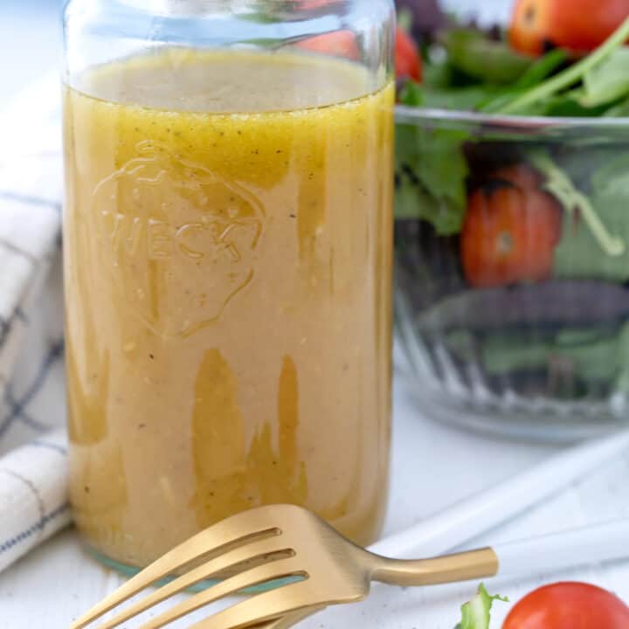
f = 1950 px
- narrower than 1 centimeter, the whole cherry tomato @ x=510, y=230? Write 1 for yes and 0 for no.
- 0
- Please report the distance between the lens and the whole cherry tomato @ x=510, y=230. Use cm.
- About 47.3 centimeters.
